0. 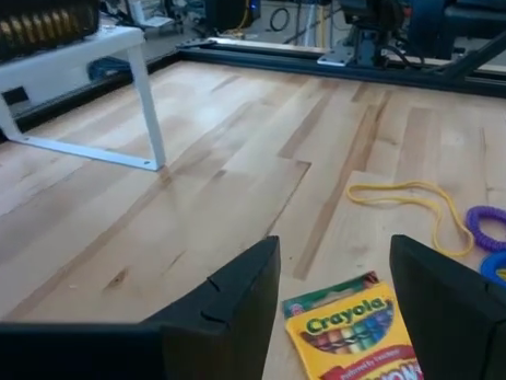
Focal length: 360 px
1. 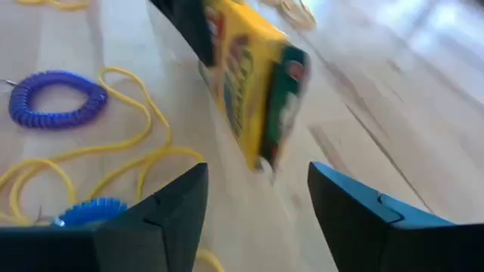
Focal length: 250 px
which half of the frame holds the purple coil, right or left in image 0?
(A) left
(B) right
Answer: B
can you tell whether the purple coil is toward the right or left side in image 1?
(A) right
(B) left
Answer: B
